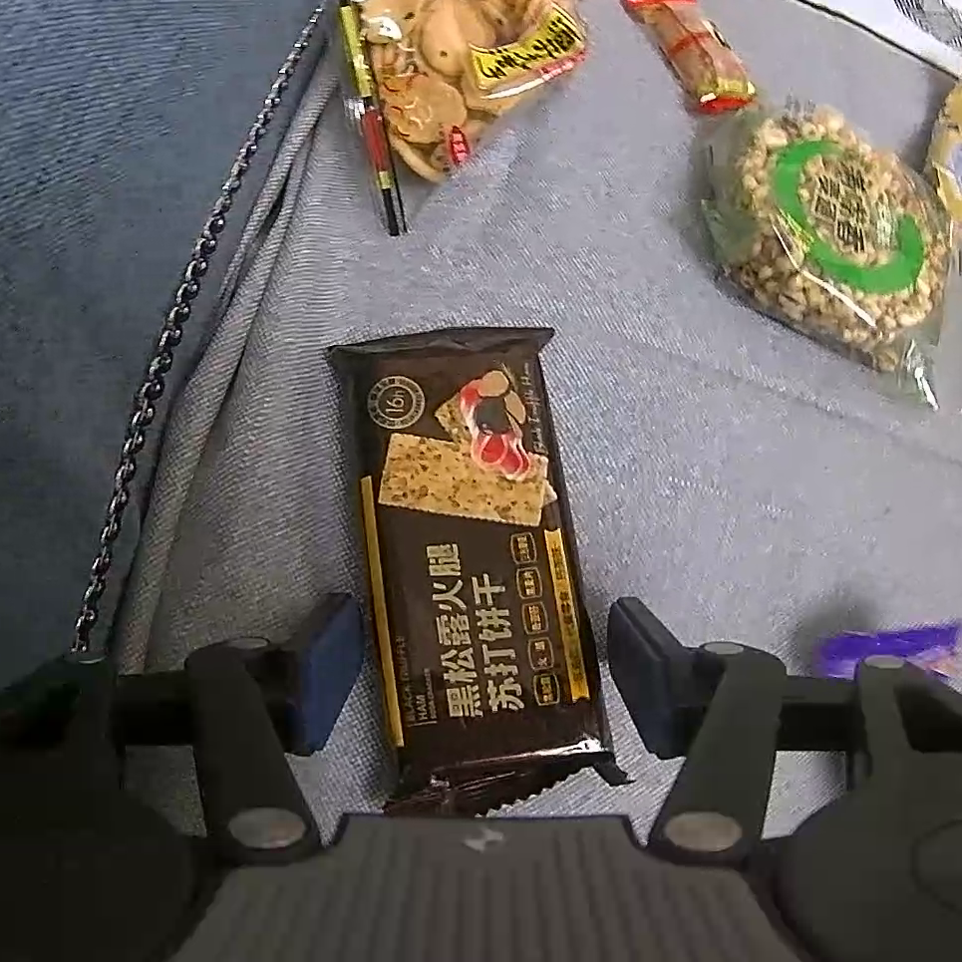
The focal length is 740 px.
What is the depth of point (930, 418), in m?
0.210
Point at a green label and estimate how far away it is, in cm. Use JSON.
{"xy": [838, 228], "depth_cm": 19.5}
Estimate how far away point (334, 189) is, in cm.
20.5
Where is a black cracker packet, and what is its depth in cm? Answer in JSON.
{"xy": [469, 566], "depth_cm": 15.8}
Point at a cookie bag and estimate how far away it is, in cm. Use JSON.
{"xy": [469, 37], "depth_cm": 18.5}
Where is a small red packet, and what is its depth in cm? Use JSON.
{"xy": [690, 37], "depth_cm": 23.7}
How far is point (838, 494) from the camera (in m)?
0.195
